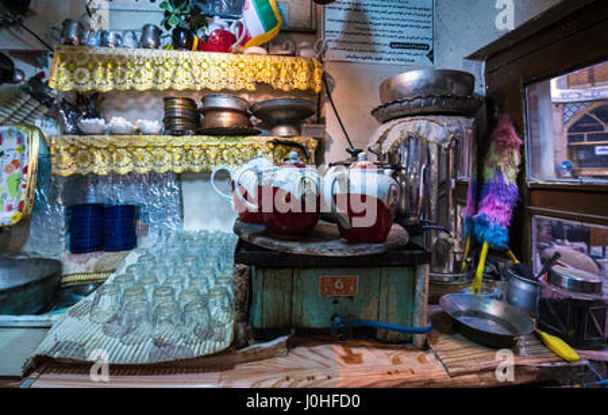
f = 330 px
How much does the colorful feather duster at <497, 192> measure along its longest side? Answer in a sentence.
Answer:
The length of the colorful feather duster at <497, 192> is about 647 mm.
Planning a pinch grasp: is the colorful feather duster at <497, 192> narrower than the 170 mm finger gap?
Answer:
yes
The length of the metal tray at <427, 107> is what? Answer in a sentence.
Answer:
The longest measurement of the metal tray at <427, 107> is around 379 mm.
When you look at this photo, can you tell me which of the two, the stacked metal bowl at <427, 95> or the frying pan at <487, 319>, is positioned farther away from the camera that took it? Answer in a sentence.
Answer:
As for the stacked metal bowl at <427, 95> and the frying pan at <487, 319>, the farther away is the stacked metal bowl.
